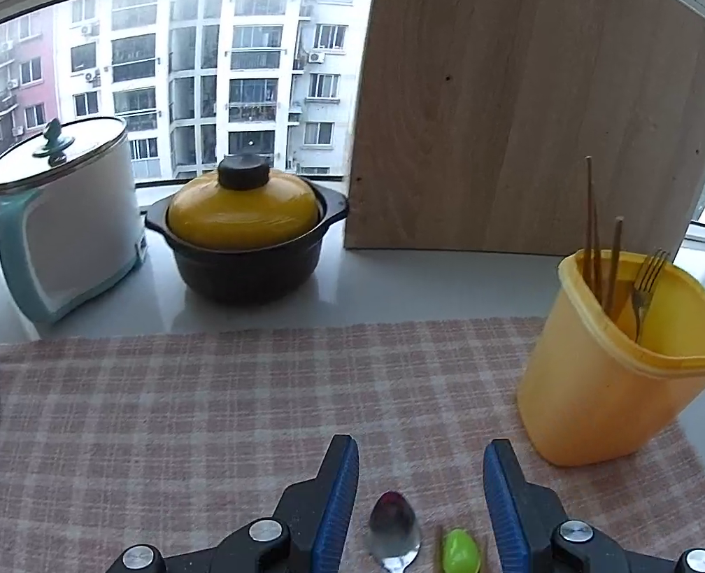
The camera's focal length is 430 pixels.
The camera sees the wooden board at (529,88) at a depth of forty-two centimetres.
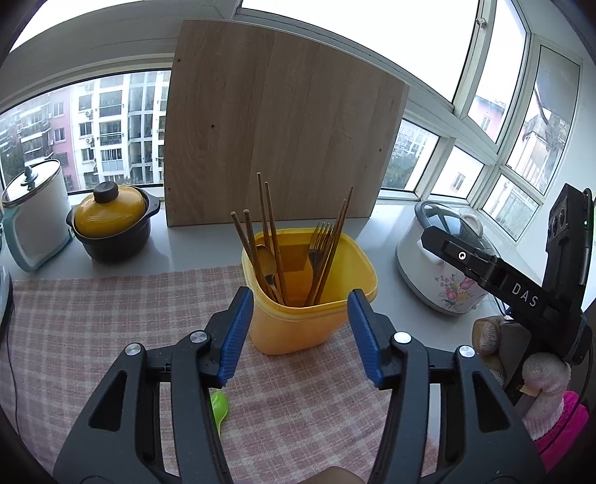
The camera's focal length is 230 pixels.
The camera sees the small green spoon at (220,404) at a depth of twenty-one centimetres.
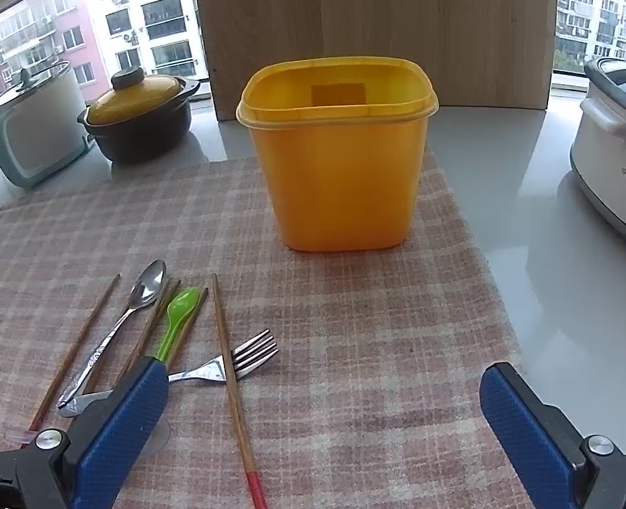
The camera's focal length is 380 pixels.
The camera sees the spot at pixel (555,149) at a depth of forty-five centimetres.
